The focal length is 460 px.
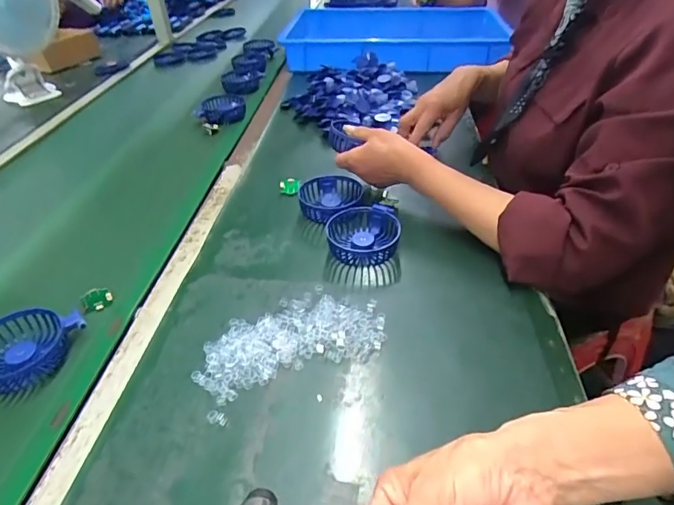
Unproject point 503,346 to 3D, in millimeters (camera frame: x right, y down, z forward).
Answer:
(162, 92, 447)

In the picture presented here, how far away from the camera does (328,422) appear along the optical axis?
15.30 inches

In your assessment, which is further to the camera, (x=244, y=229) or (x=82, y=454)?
(x=244, y=229)

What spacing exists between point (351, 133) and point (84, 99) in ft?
2.545

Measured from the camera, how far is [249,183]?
2.342ft

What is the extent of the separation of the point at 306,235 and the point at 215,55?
0.907 meters

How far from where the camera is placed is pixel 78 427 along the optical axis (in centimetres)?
39.2

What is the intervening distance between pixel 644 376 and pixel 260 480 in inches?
11.36

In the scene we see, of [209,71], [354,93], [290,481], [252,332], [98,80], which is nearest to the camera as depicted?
[290,481]

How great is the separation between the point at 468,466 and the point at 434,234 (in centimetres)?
37.8

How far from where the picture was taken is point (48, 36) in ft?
3.514

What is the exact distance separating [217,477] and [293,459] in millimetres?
59

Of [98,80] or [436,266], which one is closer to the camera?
[436,266]

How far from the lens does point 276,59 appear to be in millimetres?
1251

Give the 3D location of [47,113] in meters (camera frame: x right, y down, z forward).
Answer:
(-0.662, -0.317, 1.051)

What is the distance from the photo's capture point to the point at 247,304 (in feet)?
1.623

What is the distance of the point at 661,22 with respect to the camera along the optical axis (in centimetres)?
42.1

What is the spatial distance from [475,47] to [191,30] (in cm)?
100.0

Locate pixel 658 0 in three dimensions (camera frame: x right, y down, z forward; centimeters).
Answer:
(31.2, -24.5, 44.5)

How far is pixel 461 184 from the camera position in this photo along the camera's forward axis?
0.558 m

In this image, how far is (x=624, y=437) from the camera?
0.288m

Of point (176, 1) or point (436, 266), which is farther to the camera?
point (176, 1)

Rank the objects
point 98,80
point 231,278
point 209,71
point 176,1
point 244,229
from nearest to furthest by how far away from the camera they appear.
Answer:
point 231,278 → point 244,229 → point 98,80 → point 209,71 → point 176,1
